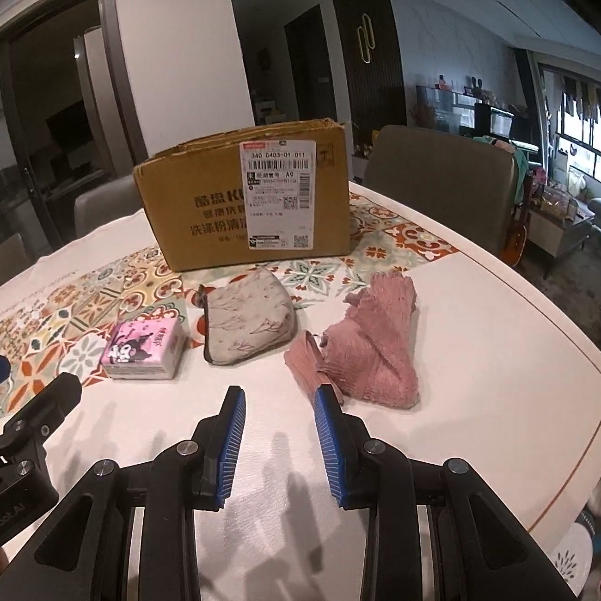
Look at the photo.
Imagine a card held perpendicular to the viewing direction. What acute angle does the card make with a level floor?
50 deg
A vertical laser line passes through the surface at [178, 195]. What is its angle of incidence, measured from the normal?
89 deg
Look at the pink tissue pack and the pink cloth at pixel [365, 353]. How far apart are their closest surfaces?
11.9 cm
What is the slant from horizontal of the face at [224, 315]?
6 deg
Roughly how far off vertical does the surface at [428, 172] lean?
26 deg
